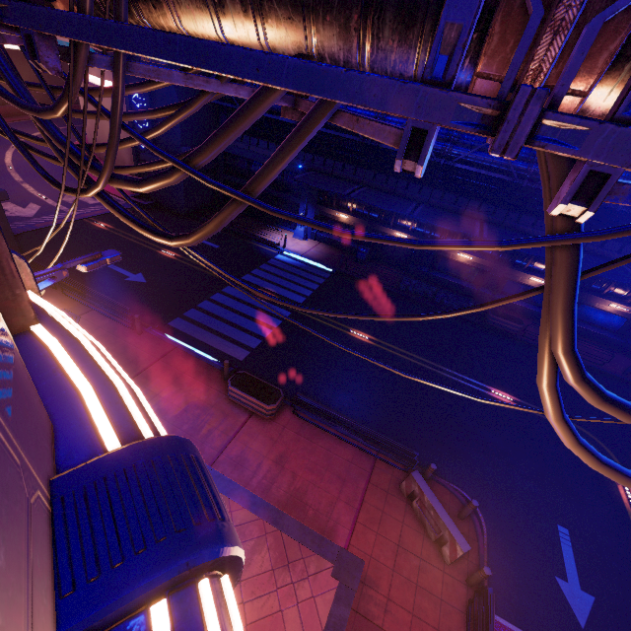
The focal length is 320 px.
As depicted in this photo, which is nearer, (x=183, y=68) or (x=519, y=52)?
(x=519, y=52)

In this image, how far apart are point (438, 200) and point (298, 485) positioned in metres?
20.6

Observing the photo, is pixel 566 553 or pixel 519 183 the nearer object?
pixel 566 553

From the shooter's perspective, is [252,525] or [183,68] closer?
[183,68]

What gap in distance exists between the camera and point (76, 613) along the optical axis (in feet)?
2.86

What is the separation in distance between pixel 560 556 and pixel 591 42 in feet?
48.0

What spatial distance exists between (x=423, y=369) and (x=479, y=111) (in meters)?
16.3

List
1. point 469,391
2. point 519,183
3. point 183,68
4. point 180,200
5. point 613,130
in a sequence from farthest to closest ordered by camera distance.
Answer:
point 180,200 > point 519,183 > point 469,391 > point 183,68 > point 613,130

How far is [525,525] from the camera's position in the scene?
11.2 metres

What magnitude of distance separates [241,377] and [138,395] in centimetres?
1171

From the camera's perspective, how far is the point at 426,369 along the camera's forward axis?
1702 centimetres

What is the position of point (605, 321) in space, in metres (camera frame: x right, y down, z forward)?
(20.65, 0.46, 22.44)

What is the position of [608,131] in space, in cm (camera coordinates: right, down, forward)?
(162, -102, 175)

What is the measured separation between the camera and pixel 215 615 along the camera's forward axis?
1.02m

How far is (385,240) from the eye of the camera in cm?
320

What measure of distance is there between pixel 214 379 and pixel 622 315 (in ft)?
86.4

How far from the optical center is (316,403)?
1199 centimetres

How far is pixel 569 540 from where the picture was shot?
11016mm

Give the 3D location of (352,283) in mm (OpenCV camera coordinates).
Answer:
(2736, -2371, 23344)

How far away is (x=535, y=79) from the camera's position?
2.06 metres

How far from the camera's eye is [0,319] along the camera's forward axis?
40.5 inches

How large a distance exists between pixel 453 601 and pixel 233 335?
1308 cm

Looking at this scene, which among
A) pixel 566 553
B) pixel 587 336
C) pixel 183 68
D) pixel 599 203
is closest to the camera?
pixel 599 203
